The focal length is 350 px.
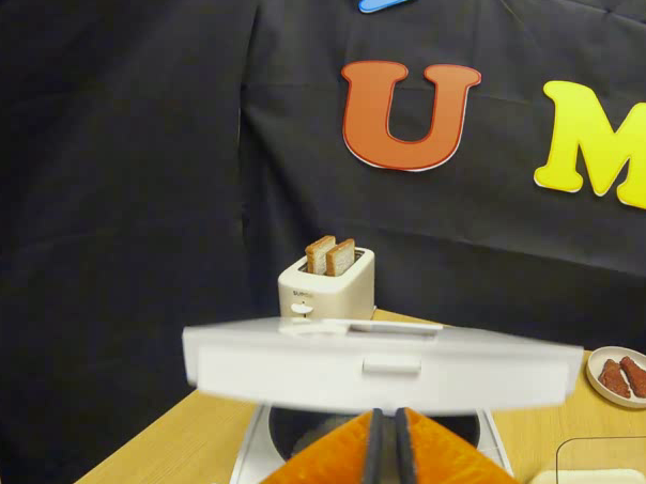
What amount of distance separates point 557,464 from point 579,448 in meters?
0.051

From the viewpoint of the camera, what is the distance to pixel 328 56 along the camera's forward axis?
0.678 meters

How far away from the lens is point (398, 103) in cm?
64.9

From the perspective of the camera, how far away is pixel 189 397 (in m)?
0.434

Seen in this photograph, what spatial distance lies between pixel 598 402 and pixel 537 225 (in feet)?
1.366

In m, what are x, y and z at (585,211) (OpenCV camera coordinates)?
(0.524, -0.086, 0.541)

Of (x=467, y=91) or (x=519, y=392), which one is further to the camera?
(x=467, y=91)

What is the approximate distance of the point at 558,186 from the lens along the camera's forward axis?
21.98 inches

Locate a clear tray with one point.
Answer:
[616,477]

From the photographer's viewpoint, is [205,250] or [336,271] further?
[205,250]

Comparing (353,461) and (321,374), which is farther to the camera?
(321,374)

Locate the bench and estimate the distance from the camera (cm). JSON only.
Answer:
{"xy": [158, 480], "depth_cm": 27.7}

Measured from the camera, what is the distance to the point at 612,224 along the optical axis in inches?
20.34

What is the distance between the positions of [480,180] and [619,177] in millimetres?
311

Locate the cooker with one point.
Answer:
(300, 427)

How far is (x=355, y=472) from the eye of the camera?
8.6cm

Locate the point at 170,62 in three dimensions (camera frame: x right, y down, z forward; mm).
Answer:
(-358, -437, 588)

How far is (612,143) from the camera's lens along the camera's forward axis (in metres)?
0.481

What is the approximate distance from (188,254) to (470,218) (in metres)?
0.629

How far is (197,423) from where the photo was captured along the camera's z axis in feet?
1.262
